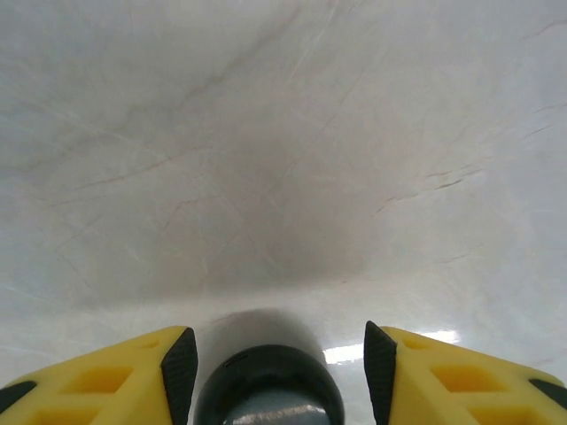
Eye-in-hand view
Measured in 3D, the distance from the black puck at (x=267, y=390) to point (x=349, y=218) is 0.06 m.
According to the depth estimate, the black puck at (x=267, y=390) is 0.10 m from the camera.
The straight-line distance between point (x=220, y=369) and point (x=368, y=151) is 0.09 m.
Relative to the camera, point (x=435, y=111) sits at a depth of 0.12 m.
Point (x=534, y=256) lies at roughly 0.13 m from the camera.
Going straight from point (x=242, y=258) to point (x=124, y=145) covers 0.05 m.
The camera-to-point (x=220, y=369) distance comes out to 0.11 m.
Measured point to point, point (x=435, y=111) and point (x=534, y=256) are 0.07 m apart.
